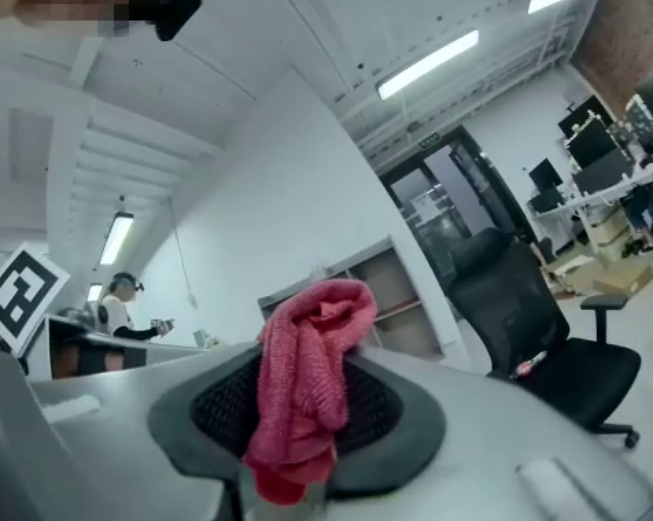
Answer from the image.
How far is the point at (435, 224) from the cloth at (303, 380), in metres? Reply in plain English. Straight-line distance, the point at (435, 224) to the cloth at (303, 380): 3.82 m.
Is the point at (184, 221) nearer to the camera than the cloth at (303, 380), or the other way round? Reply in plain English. Of the cloth at (303, 380) and the point at (184, 221), the one in front from the camera's view is the cloth at (303, 380).
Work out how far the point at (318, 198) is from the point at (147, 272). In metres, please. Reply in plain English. In the real scene, the point at (318, 198) and the point at (147, 272) are separated by 2.72 m, point to point.
